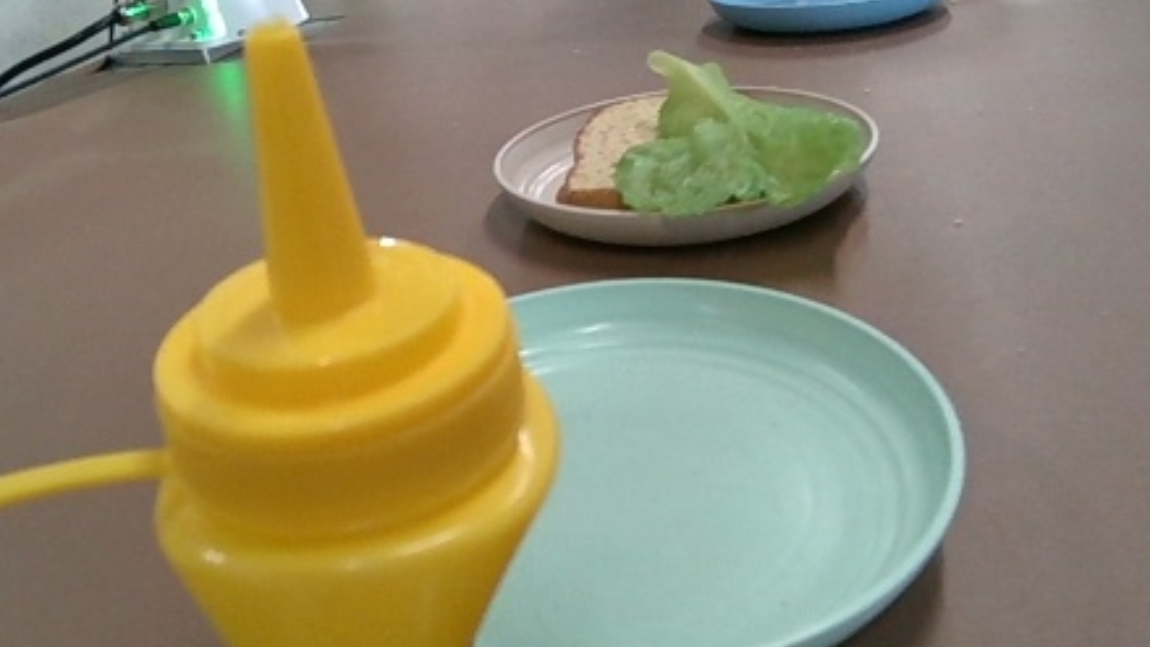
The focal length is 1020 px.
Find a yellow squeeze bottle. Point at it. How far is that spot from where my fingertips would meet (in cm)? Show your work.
Where the fingertips would meet: at (421, 641), depth ≈ 16.4 cm
Yellow squeeze bottle: at (362, 430), depth ≈ 8.9 cm
Forward = object depth - fingertip depth = 8.9 - 16.4 = -7.5 cm
Right of the fingertips ≈ 0.0 cm
Down from the fingertips ≈ -4.6 cm
Distance = √(forward² + right² + down²) = √((-7.5)² + 0.0² + (-4.6)²) = 8.8 cm
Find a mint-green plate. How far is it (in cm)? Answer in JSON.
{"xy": [758, 483], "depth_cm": 30.0}
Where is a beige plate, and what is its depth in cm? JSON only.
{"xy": [538, 155], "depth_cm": 58.2}
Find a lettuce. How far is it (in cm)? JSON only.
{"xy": [724, 147], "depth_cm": 46.5}
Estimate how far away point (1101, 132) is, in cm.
53.1
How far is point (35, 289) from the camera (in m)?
0.54
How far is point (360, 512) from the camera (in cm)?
9.1
